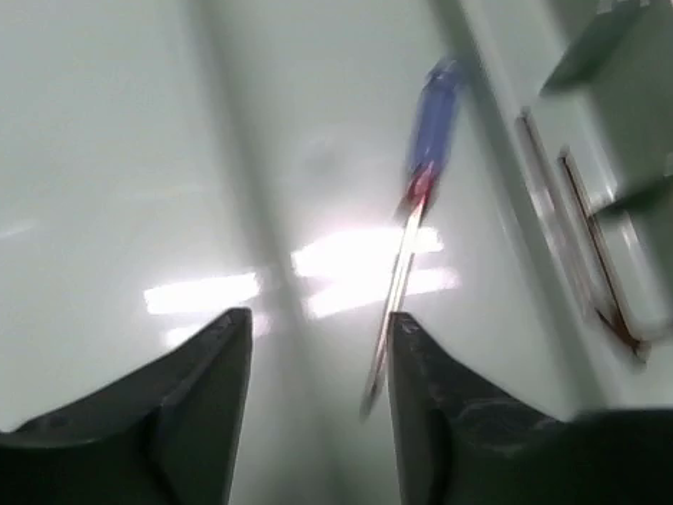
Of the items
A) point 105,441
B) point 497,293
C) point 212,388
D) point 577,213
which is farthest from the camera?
point 577,213

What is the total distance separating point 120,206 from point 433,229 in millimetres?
136

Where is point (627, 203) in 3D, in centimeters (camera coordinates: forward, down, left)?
(38.4, -3.3, -19.9)

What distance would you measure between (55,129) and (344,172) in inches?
4.88

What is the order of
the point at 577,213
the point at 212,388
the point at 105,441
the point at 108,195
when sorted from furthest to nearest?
the point at 577,213 > the point at 108,195 > the point at 212,388 > the point at 105,441

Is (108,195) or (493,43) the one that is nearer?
(108,195)

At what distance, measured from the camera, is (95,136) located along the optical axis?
21.8 cm

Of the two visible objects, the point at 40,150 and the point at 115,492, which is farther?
the point at 40,150

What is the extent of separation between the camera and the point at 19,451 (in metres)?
0.046

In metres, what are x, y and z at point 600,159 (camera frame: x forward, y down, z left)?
(0.407, -0.067, -0.191)

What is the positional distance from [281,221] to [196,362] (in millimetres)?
166

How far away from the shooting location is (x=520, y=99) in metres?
0.418

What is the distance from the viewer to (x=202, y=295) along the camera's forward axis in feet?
0.705

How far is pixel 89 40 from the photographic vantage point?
22.5 cm

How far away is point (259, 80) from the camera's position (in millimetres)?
282

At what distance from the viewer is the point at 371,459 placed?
0.808ft

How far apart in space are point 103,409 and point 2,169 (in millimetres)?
171

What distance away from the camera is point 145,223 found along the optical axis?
0.700ft

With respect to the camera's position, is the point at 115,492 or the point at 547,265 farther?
the point at 547,265

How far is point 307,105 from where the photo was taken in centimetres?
27.9

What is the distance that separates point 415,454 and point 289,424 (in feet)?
0.510

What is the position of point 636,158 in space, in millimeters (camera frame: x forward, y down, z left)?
(383, -64, -204)

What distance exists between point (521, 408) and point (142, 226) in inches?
6.50
